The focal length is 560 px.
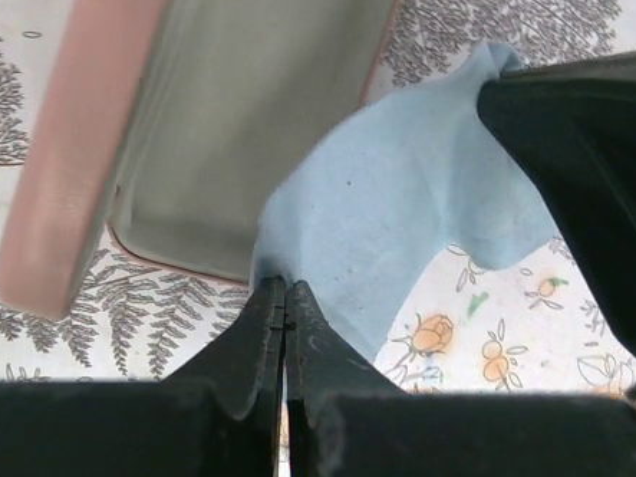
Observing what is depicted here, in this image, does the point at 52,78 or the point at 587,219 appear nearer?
the point at 52,78

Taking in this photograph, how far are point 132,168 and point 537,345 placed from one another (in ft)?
0.628

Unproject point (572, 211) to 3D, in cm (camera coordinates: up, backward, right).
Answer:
(0.7, -14.3, 6.4)

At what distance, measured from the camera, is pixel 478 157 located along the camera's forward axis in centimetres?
16.5

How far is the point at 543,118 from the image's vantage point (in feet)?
0.454

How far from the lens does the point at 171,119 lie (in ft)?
0.595

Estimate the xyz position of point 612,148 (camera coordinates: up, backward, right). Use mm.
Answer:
(20, -124, 64)

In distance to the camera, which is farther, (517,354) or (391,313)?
(517,354)

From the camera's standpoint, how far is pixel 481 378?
252 mm

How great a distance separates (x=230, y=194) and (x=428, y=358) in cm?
11.1

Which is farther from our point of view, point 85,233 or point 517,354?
point 517,354

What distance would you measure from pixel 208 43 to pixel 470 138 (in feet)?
0.289

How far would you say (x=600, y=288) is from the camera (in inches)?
5.25

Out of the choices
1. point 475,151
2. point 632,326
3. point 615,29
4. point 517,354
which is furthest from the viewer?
point 517,354

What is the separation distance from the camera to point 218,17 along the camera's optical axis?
178 mm

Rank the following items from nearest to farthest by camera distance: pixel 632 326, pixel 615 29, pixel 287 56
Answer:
1. pixel 632 326
2. pixel 287 56
3. pixel 615 29

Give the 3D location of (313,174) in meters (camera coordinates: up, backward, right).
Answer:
(0.017, -0.151, -0.001)

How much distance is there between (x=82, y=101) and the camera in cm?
9.6

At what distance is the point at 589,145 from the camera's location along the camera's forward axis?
0.128 m

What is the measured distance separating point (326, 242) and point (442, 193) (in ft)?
0.132

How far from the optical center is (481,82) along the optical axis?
157 millimetres

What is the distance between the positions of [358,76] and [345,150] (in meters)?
0.055

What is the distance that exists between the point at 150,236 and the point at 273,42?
0.078 metres
